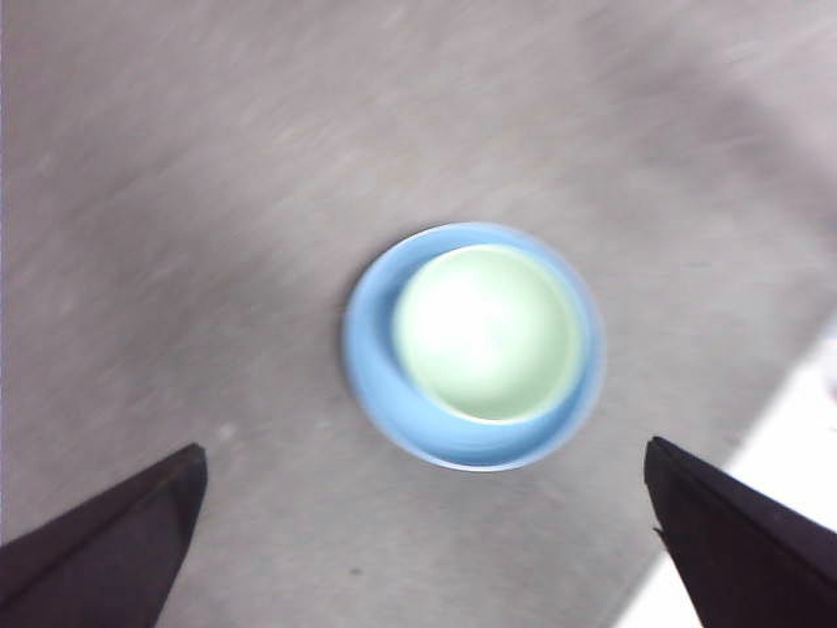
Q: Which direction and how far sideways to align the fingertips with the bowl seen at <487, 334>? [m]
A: 0.047 m to the right or so.
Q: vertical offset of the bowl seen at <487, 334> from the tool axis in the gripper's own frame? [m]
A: The gripper should go 0.115 m down.
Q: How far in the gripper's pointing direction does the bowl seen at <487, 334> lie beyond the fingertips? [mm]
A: I'd say 348 mm.
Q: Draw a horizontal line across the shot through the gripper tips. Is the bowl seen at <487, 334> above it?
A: Yes.
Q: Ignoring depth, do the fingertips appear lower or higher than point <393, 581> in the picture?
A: The fingertips are higher in the picture.
